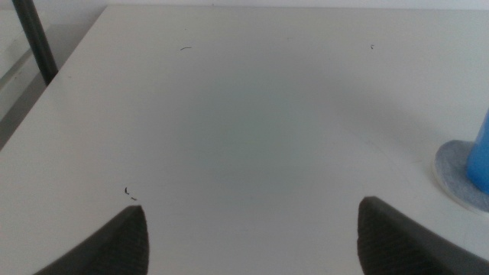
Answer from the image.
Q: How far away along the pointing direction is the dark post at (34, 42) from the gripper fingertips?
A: That'd be 11.7 inches.
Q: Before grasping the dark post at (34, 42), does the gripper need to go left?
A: Yes.
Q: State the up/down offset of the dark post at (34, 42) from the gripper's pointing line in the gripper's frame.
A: I'd say 1.3 inches up.
